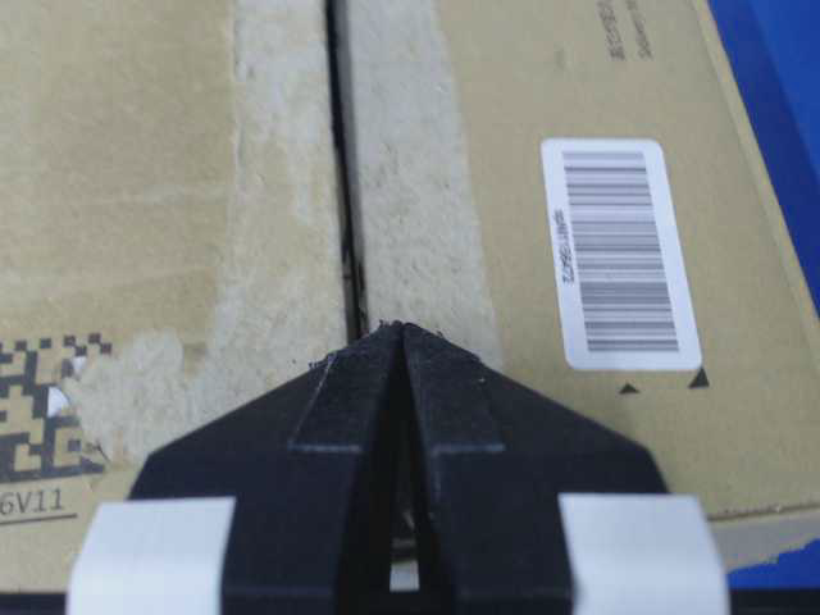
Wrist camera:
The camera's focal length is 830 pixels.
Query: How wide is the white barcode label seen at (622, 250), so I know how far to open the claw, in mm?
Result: I'd put it at 27 millimeters.
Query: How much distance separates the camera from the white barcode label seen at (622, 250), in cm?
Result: Around 17.2 centimeters.
